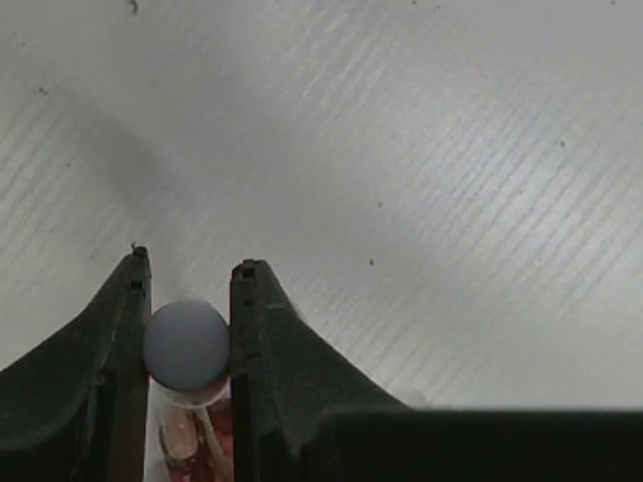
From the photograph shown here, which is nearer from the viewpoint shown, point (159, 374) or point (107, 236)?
point (159, 374)

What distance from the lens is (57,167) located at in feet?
0.553

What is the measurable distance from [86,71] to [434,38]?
0.083m

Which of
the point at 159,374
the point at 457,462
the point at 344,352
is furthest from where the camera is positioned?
the point at 344,352

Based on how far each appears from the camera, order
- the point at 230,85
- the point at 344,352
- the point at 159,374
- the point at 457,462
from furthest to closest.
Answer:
the point at 344,352
the point at 230,85
the point at 159,374
the point at 457,462

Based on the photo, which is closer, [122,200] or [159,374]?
[159,374]

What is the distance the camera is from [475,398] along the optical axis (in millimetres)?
213

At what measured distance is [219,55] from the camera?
0.549 ft

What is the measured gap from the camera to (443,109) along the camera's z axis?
183 mm

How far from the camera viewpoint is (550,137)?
191 millimetres

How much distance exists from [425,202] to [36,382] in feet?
0.409

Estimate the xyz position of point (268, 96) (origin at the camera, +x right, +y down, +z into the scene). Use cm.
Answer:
(-1.3, -3.5, 17.3)

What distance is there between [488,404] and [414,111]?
0.285 feet

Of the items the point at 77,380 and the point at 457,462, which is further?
the point at 77,380

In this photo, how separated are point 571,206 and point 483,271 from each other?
0.028 metres

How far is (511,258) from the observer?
7.88 inches

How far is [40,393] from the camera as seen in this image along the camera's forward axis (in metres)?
0.079

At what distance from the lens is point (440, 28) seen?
176 millimetres

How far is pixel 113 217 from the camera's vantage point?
176 millimetres

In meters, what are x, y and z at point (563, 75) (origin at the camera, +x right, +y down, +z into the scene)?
(0.059, -0.041, 0.186)

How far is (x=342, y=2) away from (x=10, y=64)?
7.9cm

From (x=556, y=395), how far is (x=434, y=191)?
0.237 feet

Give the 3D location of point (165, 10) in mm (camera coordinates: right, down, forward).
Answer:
(-36, -53, 161)
